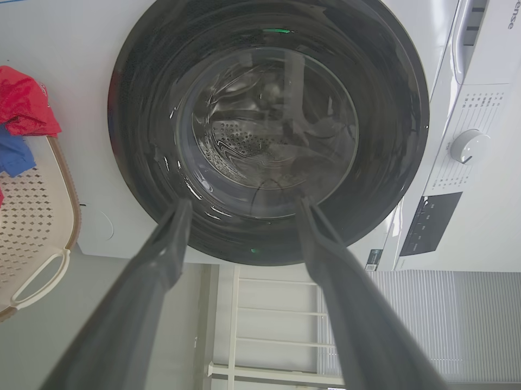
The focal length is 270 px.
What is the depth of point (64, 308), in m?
0.633
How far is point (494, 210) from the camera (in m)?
0.518
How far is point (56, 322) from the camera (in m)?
0.607
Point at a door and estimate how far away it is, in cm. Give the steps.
Pixel: (137, 136)
Opposite edges: (110, 132), (427, 132)
Size in pixels = 427 - 110 = 317 px
Physical size ≈ 48.6 cm
Depth = focal length * physical size / size in pixels = 270 * 48.6 / 317 = 41.4 cm
